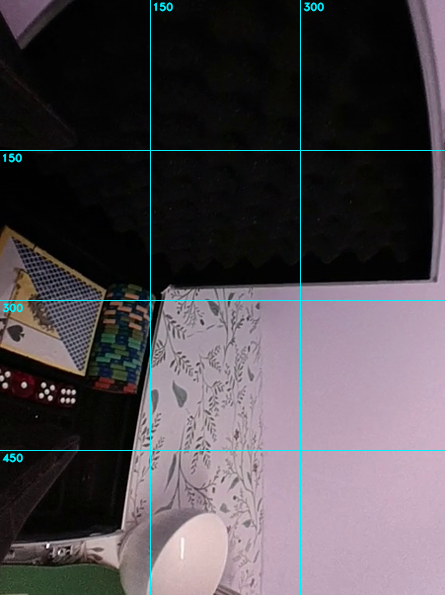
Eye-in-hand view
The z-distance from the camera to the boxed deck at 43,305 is 0.18 m.
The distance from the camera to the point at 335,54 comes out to 0.08 m.
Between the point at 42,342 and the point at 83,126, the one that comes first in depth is the point at 83,126.
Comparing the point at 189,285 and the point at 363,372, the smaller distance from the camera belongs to the point at 189,285.
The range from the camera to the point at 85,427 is 0.21 m.
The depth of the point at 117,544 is 0.23 m.
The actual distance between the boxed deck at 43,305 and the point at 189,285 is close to 0.12 m.
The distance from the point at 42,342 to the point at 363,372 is 0.41 m.
